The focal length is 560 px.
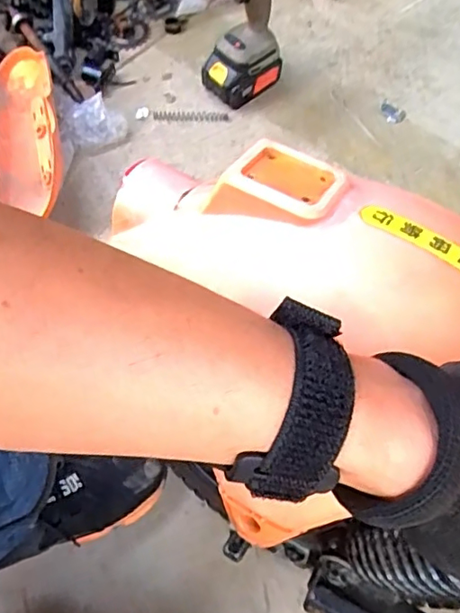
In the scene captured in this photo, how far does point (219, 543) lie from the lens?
610 millimetres

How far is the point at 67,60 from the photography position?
34.64 inches

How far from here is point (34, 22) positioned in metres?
0.92

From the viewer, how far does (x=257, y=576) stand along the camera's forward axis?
598 mm

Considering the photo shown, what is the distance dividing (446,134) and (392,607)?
73.4 cm

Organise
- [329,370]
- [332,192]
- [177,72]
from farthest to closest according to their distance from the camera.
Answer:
1. [177,72]
2. [332,192]
3. [329,370]

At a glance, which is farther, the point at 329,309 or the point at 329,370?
the point at 329,309

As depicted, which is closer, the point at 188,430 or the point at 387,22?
the point at 188,430

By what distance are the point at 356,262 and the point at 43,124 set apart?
670mm

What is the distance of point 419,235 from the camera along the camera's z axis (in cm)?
30.4

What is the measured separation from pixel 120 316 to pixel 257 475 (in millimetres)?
74

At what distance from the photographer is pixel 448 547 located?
202mm

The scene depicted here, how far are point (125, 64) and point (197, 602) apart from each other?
2.604 ft

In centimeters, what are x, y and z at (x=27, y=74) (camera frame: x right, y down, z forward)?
(-30.7, -35.2, 82.8)

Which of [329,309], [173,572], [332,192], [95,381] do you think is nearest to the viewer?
[95,381]

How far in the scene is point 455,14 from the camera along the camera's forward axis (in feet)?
3.31

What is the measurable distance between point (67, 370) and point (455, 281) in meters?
0.21

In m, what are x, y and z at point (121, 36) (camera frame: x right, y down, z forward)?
(-0.184, -0.460, 0.937)

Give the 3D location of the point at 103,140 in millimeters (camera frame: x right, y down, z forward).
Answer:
(-190, -248, 825)

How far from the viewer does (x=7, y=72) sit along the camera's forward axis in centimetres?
82.9

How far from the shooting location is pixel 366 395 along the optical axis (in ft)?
0.61

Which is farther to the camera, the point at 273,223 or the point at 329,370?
the point at 273,223

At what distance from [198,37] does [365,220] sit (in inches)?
30.14
